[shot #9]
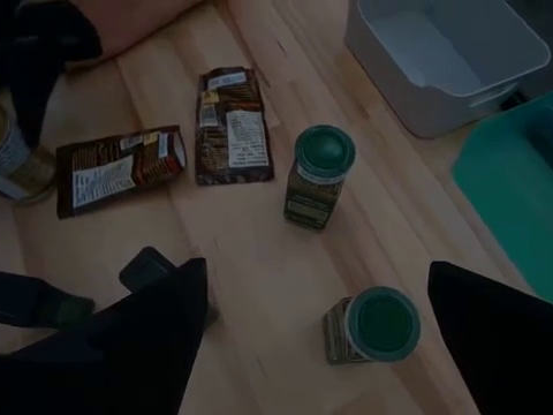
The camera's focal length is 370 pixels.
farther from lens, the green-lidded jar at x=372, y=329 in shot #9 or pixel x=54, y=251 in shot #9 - Pixel x=54, y=251 in shot #9.
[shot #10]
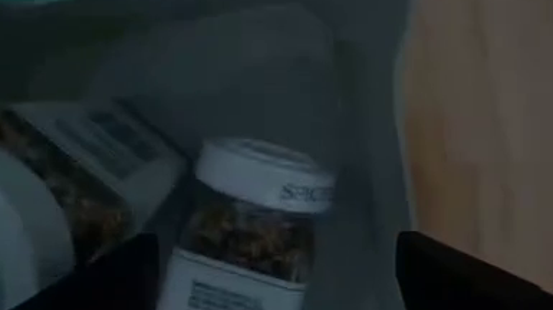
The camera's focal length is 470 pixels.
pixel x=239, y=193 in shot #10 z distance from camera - 129 mm.
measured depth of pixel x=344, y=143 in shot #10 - 172 mm.
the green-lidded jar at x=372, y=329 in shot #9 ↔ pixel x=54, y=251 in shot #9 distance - 285 mm.
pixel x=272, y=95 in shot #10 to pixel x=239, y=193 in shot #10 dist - 54 mm.
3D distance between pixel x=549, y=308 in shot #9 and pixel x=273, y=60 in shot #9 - 423 mm.
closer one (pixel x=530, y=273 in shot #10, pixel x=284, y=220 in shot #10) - Pixel x=284, y=220 in shot #10.
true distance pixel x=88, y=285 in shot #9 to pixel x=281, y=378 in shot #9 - 184 mm.
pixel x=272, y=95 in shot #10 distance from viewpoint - 171 mm.
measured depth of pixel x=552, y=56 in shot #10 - 168 mm.
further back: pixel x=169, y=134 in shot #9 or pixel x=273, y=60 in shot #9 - Pixel x=273, y=60 in shot #9.
